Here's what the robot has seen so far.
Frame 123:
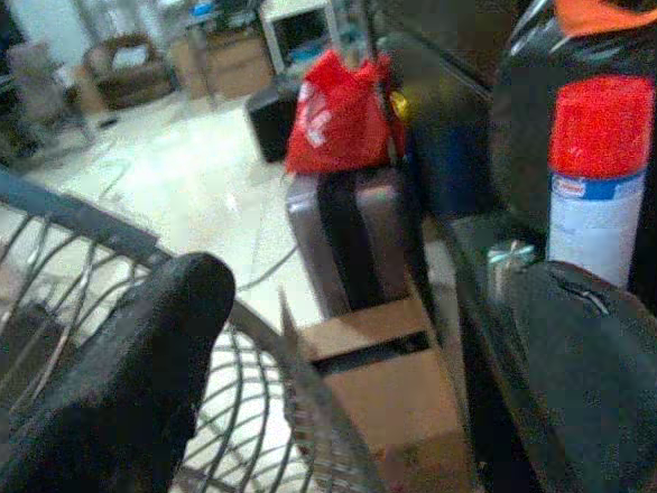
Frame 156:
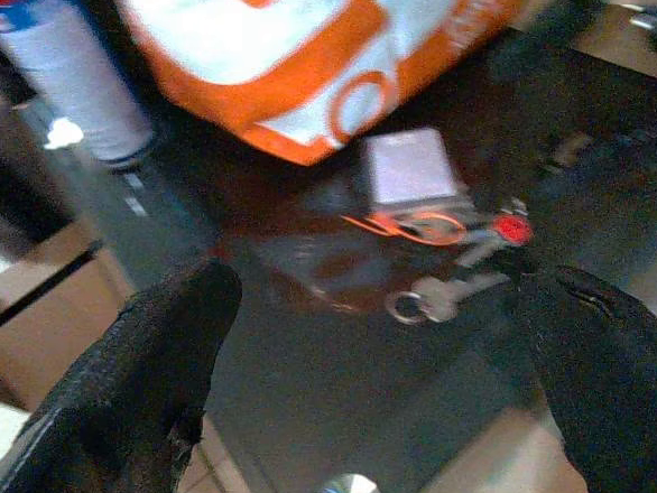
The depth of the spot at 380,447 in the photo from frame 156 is twenty-four centimetres.
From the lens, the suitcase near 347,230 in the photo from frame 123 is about ninety centimetres away.
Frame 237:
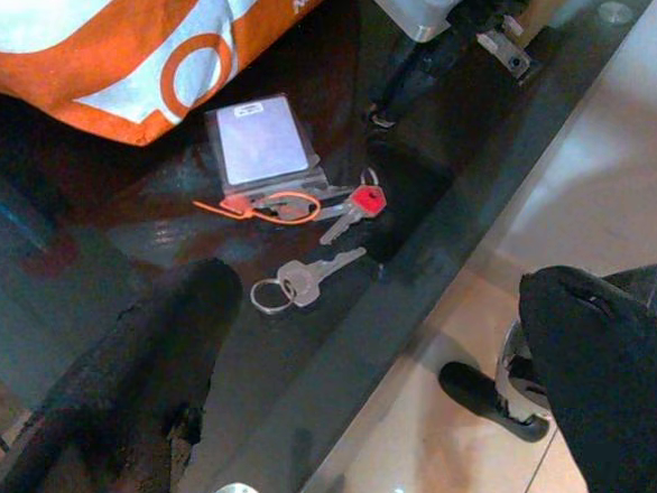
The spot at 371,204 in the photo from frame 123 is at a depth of eighty-seven centimetres.
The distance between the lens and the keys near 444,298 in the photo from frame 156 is twenty-seven centimetres.
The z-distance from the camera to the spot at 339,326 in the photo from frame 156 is twenty-eight centimetres.
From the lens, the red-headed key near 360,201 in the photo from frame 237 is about twenty-eight centimetres away.
